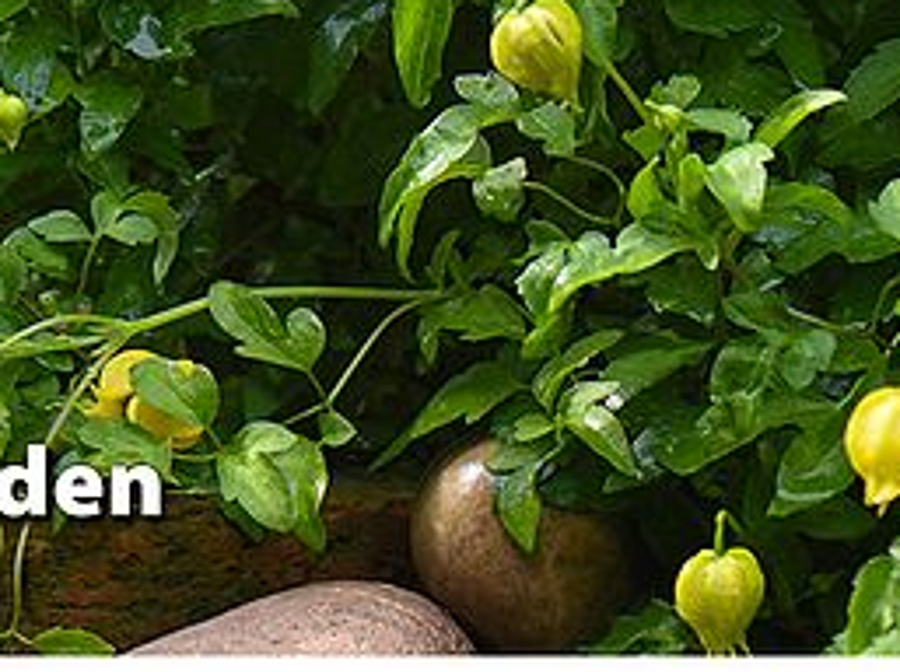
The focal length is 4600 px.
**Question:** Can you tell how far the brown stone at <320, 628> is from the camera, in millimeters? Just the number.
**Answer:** 1176

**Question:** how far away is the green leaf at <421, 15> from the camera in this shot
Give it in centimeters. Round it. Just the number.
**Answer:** 117

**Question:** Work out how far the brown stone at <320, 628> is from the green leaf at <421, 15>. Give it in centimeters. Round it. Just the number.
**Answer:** 16

